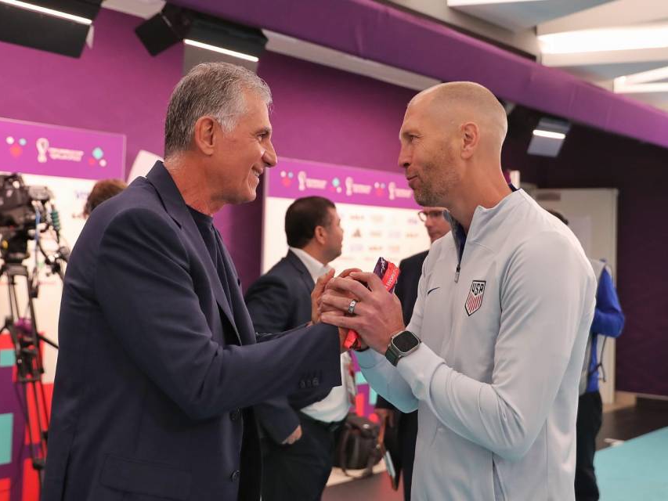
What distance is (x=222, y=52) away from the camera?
404 cm

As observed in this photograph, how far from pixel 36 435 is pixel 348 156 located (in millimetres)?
3867

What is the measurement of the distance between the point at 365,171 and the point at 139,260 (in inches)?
237

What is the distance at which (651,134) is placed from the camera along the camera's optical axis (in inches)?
301

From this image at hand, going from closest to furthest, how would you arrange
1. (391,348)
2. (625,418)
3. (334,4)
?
(391,348), (334,4), (625,418)

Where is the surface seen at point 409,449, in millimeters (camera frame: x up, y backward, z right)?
(-840, -3266, 320)

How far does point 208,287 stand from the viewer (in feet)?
5.10

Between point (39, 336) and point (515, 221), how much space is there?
340cm

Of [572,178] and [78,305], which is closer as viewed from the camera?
[78,305]

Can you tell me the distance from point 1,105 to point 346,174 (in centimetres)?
311

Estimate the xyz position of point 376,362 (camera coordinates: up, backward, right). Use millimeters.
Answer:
(-265, -1839, 100)

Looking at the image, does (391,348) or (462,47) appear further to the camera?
(462,47)

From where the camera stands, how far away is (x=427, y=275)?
202 centimetres

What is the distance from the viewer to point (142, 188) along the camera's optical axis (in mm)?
1585

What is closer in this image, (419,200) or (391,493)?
(419,200)

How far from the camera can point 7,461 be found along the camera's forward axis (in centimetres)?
491

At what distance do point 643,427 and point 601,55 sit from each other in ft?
14.5

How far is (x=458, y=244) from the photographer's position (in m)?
1.91

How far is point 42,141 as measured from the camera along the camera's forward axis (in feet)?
16.6

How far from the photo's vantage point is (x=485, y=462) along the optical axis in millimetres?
1675

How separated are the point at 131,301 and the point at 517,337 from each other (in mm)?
763

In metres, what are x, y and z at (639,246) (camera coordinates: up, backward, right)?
(0.06, -10.11, 4.01)

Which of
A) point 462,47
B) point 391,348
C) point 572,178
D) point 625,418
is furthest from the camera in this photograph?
point 572,178
